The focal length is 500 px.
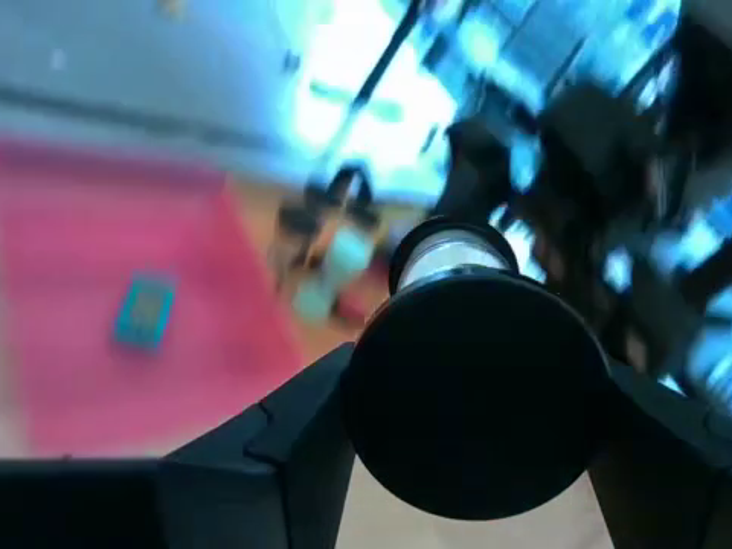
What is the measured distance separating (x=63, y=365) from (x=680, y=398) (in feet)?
1.385

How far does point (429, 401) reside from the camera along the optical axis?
8.2cm

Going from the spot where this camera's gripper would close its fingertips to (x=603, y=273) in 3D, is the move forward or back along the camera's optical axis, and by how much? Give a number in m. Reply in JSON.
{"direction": "forward", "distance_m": 0.136}

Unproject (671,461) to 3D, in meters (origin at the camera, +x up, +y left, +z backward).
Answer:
(-0.026, -0.042, -0.063)

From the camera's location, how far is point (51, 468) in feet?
0.123

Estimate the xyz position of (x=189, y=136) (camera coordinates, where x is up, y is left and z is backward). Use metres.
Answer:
(0.561, 0.709, -2.090)

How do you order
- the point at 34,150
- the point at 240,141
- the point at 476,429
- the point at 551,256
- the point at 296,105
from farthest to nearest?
the point at 296,105 → the point at 240,141 → the point at 34,150 → the point at 551,256 → the point at 476,429

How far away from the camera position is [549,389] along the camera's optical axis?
79mm

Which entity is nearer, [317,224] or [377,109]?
[317,224]

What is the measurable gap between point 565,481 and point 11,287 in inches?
17.64

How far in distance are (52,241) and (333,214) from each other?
254 millimetres

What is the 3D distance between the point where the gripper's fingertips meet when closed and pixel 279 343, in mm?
347

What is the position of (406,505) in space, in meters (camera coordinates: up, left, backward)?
(-0.219, -0.039, -0.462)

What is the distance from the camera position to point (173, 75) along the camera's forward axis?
7.569 feet

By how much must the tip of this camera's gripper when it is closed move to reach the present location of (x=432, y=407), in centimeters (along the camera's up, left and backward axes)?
(-0.2, 1.1, 2.6)

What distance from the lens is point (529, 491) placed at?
8.3 cm

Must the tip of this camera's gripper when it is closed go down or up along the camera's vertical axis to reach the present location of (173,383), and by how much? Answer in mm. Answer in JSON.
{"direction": "down", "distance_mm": 70}

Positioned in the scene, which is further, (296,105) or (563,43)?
(563,43)

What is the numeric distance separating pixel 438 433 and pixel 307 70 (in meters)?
3.340

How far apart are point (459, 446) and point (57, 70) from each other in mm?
2288

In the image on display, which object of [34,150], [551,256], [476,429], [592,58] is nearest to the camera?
[476,429]

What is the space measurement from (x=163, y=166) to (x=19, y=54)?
6.020 feet

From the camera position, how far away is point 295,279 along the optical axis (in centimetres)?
58.0

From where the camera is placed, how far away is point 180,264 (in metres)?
0.510

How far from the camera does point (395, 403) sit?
0.082 meters

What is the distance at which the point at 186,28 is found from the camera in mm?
2651

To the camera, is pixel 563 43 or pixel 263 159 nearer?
pixel 263 159
